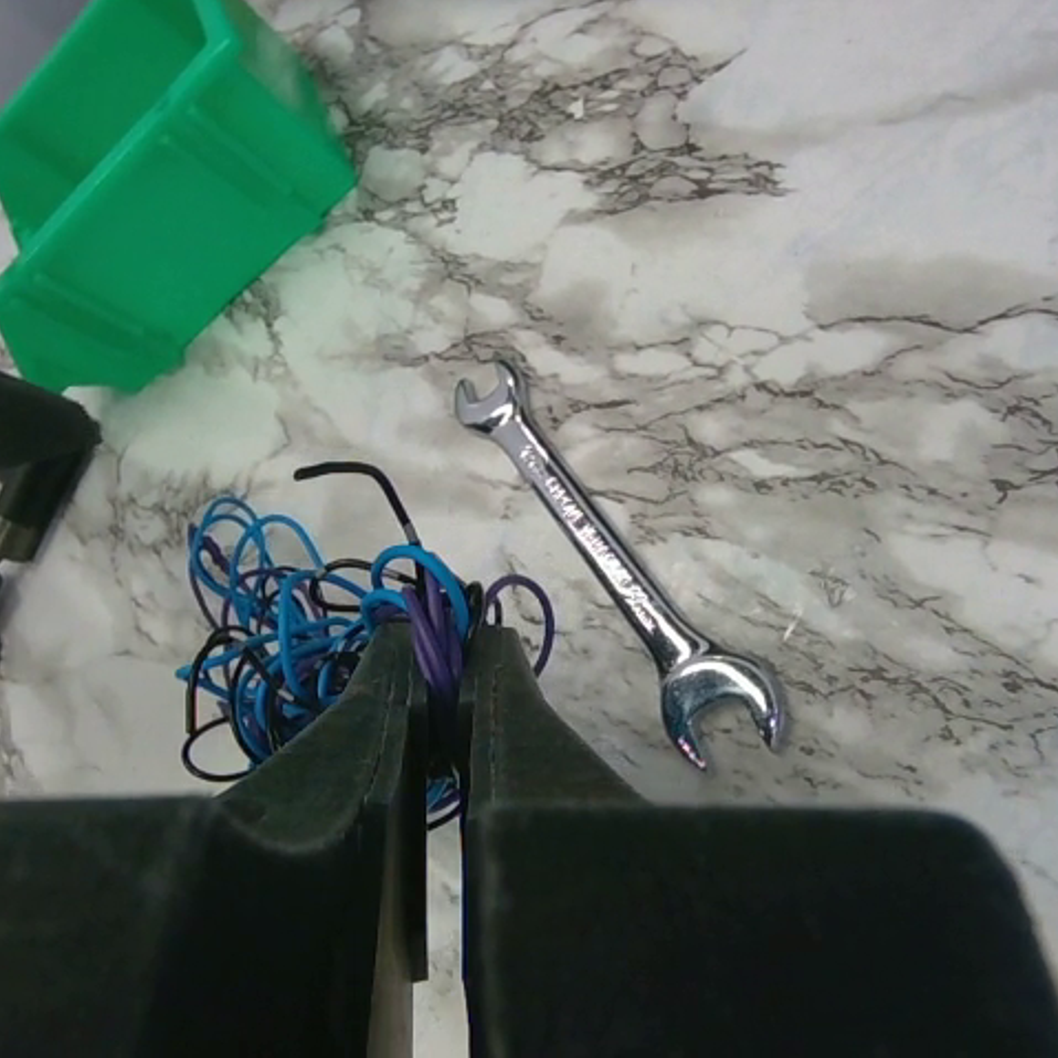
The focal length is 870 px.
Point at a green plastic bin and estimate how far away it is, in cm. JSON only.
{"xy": [164, 153], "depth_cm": 30.5}
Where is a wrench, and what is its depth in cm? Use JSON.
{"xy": [699, 670], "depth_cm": 21.3}
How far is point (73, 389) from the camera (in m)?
0.44
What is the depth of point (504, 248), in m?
0.30
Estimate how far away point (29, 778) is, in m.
0.36
